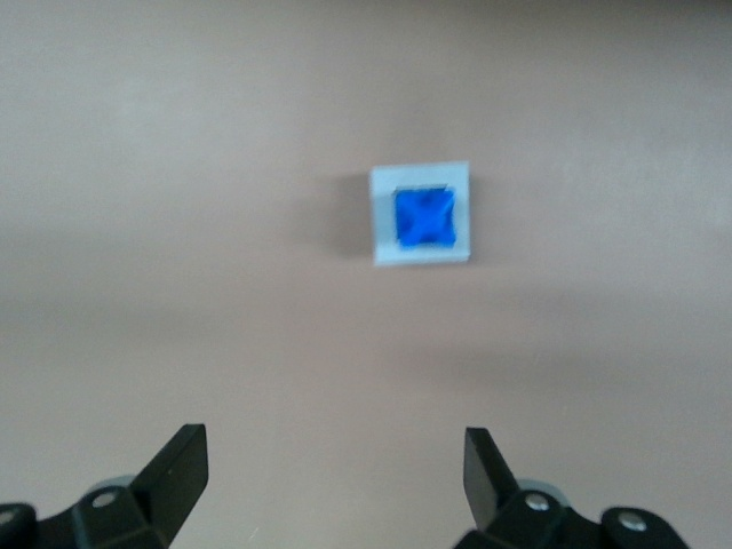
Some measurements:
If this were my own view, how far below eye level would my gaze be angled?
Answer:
79 degrees
